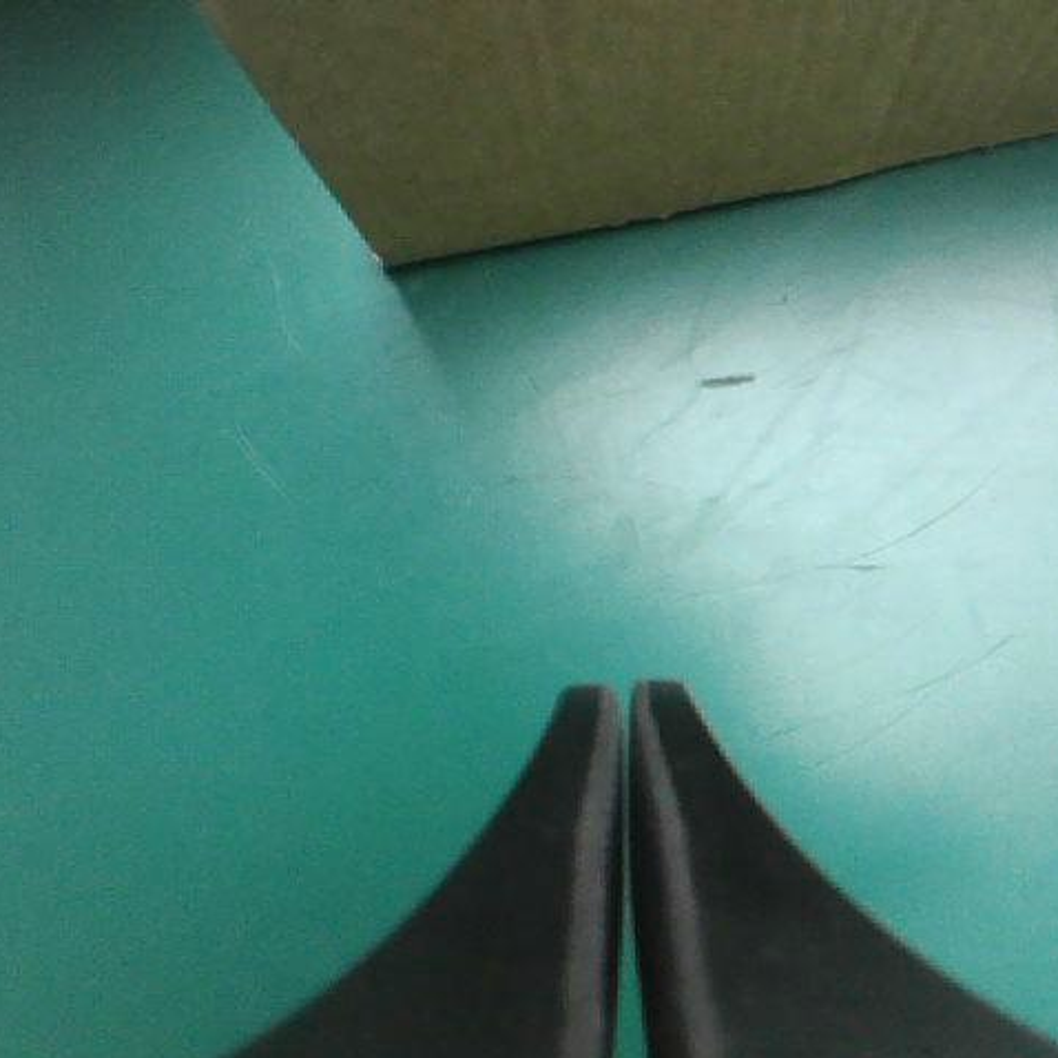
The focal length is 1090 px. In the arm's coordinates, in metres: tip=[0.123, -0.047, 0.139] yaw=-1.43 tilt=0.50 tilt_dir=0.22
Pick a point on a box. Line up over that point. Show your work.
Box: at (758, 113)
Where the gripper would land: (643, 712)
Error right in the picture: about 0.021 m
Error up in the picture: about 0.096 m
Picture right, in the arm's axes = (cos(yaw), sin(yaw)) = (cos(-1.43), sin(-1.43)) = (0.140, -0.990)
Picture up, in the arm's axes = (-sin(yaw), cos(yaw)) = (0.990, 0.140)
Move = error right * picture right + error up * picture up = 0.021 * (0.140, -0.990) + 0.096 * (0.990, 0.140) = (0.098, -0.007) m
Goal = tip + move = (0.123, -0.047) + (0.098, -0.007) = (0.221, -0.054) m
Distance to move = sqrt(0.098^2 + (-0.007)^2) = 0.098 m
Already lined up (within 0.02 m)? 0.098 >= 0.02, so no
